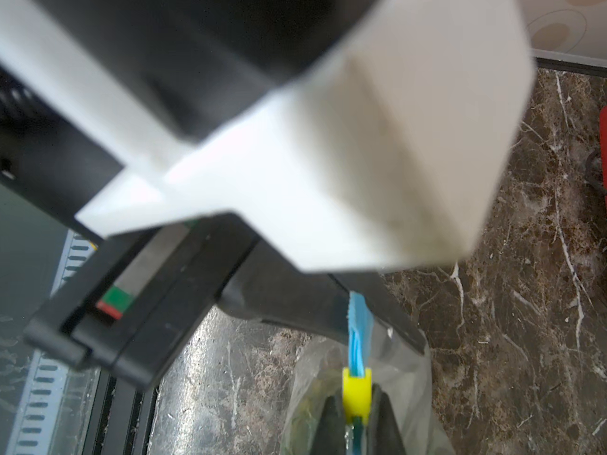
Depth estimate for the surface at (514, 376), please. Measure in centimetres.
34.6 cm
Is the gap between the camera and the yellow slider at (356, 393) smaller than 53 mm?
Nope
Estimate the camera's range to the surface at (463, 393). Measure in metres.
0.346 m
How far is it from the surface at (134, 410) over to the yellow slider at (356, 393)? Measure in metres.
0.368 m
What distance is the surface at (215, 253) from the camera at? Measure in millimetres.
86 mm
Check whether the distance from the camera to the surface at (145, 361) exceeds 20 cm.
Nope
